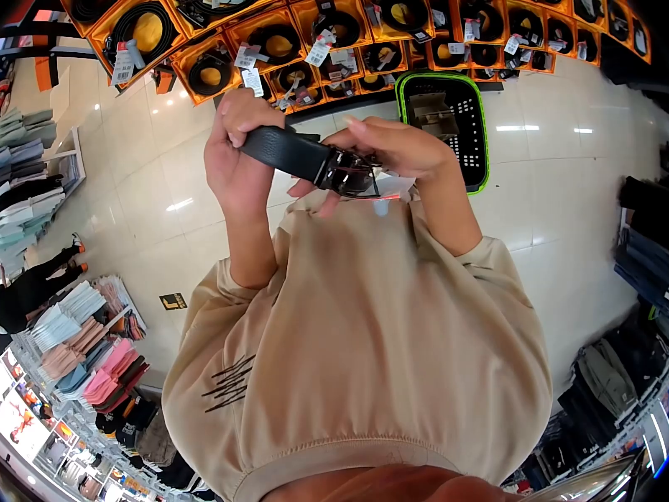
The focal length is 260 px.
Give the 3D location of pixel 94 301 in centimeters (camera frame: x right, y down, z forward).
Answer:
(-183.9, 37.5, 130.9)

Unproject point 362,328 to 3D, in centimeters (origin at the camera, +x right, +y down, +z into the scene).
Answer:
(2.7, 7.5, 24.0)

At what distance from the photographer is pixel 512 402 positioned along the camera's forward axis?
175 millimetres

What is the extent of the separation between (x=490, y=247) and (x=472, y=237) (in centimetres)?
4.5

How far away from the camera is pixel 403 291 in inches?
11.20

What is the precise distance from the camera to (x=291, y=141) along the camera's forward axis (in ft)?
0.699

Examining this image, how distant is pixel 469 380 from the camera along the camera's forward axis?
0.630ft

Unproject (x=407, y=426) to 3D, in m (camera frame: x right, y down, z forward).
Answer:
(0.058, 0.134, 0.159)

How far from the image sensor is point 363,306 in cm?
26.7

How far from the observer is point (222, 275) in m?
0.387

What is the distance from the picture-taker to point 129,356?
5.076ft

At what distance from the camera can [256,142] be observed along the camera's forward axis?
0.213 meters

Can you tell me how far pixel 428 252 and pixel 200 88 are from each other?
0.646 m

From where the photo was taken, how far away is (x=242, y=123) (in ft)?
0.611
